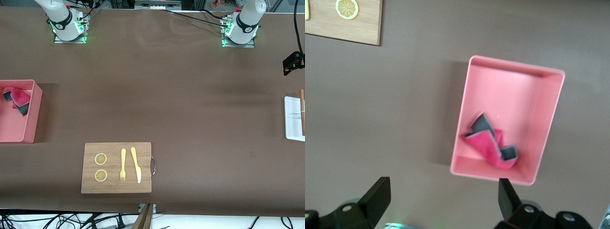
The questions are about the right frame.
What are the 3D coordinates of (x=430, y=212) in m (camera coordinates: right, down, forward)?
(-0.101, 0.349, 0.659)

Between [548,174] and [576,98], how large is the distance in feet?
0.88

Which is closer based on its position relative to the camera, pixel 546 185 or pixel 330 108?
pixel 330 108

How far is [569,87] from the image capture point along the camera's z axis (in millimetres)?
557

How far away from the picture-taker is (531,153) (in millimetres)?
554

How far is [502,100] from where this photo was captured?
56.9 centimetres

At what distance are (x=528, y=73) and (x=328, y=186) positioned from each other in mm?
764

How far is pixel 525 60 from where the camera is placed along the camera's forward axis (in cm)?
54.0

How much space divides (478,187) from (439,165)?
0.512 feet

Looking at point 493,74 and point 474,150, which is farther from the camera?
point 474,150

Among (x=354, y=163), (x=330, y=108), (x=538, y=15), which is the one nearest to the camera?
(x=538, y=15)

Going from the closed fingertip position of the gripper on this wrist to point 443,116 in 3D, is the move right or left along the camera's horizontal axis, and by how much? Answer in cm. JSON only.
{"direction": "left", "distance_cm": 3.7}

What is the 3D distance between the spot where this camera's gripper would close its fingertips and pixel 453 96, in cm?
41.9

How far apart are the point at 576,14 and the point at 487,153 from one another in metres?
0.47

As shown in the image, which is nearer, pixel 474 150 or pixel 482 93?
pixel 482 93

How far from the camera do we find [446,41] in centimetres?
53.0

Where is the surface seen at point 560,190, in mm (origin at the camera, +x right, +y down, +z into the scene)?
(354, 261, 635)

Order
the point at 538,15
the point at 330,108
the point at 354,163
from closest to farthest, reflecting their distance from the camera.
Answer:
the point at 538,15 < the point at 330,108 < the point at 354,163

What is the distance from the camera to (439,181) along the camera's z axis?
0.63 m

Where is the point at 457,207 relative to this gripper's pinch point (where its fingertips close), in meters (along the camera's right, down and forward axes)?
(0.006, 0.269, 0.490)

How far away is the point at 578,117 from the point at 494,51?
0.34 metres

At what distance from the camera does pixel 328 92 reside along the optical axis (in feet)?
1.85

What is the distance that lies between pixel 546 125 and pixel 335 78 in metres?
0.63

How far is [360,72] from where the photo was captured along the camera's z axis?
1.806 ft

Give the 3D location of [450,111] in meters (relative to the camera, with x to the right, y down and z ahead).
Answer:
(-0.027, -0.012, 0.577)

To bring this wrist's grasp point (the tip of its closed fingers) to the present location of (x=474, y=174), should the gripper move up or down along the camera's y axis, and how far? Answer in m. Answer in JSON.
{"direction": "down", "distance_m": 0.108}

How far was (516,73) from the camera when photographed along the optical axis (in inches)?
21.59
